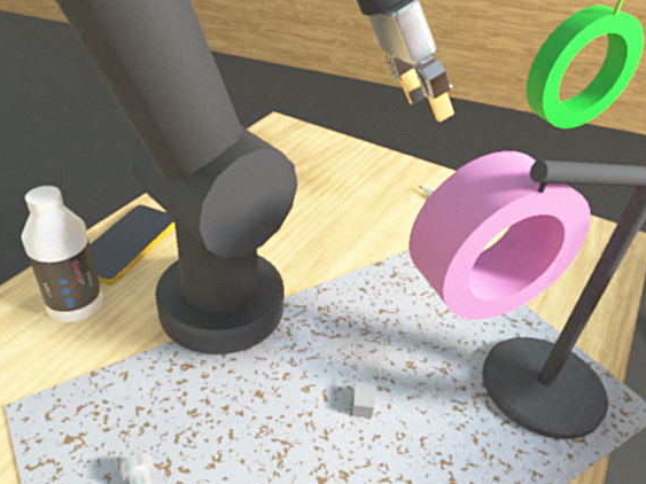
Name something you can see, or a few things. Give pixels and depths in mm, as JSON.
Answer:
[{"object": "block", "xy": [363, 399], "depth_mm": 492}, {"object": "phone", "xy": [129, 241], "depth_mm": 655}]

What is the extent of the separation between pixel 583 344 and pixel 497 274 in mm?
231

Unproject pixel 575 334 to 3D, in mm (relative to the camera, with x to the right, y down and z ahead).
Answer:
(214, 79, 481)

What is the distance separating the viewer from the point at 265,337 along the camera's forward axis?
55.3 cm

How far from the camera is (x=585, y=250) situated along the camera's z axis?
0.722 meters

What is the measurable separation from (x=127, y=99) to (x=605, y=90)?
45.4cm

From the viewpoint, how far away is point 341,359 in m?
0.547

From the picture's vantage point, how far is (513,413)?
501 millimetres

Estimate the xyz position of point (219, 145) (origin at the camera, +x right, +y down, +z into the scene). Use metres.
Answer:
(-0.080, -0.075, 0.417)

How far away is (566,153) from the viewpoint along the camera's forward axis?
8.645ft

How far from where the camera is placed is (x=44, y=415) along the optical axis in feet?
1.541

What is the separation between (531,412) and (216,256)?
0.316 m

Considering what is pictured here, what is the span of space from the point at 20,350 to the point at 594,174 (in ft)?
1.713

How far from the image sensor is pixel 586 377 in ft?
1.763

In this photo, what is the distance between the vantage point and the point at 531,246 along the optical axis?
424mm
